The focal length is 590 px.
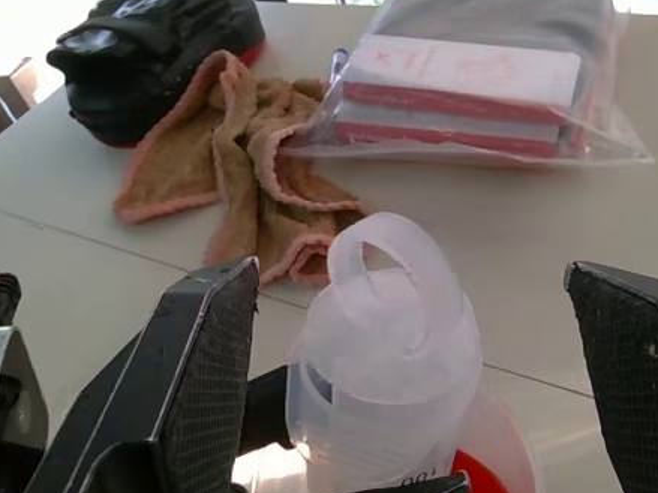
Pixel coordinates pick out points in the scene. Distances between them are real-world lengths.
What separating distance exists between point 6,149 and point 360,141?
400mm

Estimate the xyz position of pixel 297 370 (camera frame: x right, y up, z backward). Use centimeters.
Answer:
(-0.7, -3.0, -14.2)

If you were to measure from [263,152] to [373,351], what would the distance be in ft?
1.011

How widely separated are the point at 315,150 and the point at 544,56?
176 millimetres

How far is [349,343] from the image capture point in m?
0.134

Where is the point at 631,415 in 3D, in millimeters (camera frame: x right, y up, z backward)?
(40, -23, -78)

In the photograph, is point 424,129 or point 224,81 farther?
point 224,81

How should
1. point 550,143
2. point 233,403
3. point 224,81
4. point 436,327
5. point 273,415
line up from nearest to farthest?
point 233,403 < point 436,327 < point 273,415 < point 550,143 < point 224,81

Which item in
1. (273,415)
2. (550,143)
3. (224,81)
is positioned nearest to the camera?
(273,415)

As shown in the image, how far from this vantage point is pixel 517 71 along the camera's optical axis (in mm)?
407

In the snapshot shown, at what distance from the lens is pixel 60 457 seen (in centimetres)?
5.7

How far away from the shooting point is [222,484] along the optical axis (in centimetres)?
7.6

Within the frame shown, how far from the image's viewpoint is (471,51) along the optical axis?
0.428 m

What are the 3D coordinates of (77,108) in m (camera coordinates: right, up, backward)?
(-0.232, 0.128, -0.539)

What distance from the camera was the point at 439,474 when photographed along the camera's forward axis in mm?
148

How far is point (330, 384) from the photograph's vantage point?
0.135 metres

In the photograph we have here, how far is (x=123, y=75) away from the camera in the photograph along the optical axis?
0.529 metres

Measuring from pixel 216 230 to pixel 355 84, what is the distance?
0.148 meters

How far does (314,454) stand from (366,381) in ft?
0.101

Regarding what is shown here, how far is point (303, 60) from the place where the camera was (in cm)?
59.5

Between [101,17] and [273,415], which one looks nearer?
[273,415]

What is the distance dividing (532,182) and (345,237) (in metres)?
0.316

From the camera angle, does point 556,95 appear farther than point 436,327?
Yes
